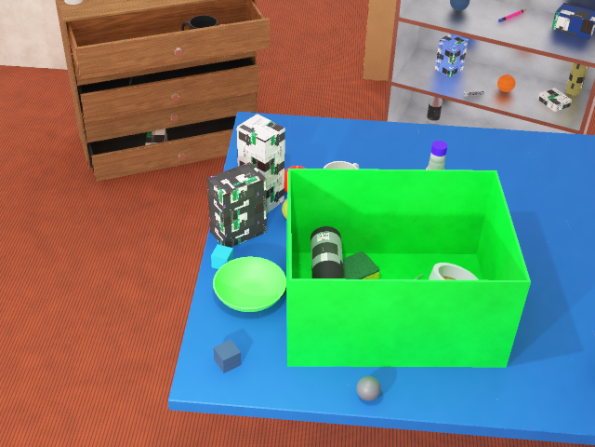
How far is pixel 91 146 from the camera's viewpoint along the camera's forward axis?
3157 mm

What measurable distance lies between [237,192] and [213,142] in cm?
141.2

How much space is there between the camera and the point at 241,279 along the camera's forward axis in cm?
170.0

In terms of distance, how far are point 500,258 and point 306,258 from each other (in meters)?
0.397

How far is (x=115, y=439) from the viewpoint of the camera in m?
2.226

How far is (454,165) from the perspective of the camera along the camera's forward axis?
79.10 inches

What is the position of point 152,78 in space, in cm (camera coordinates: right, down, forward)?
(-52.5, -52.2, 308.2)

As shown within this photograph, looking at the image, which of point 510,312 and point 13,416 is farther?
point 13,416

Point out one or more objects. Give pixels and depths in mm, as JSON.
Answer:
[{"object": "box", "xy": [264, 154], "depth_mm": 1751}, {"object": "bowl", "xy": [249, 284], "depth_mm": 1695}]

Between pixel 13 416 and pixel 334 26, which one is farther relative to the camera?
pixel 334 26

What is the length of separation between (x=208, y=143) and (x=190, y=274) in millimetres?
590

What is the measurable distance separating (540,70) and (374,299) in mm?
1933

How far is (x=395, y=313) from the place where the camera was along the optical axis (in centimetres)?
145.8

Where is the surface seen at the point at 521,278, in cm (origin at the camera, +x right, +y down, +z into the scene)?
(38.1, 9.4, 145.3)

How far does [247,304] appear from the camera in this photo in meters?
1.653

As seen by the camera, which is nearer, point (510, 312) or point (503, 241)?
point (510, 312)

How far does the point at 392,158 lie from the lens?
202.3cm

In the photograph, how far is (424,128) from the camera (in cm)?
211.7
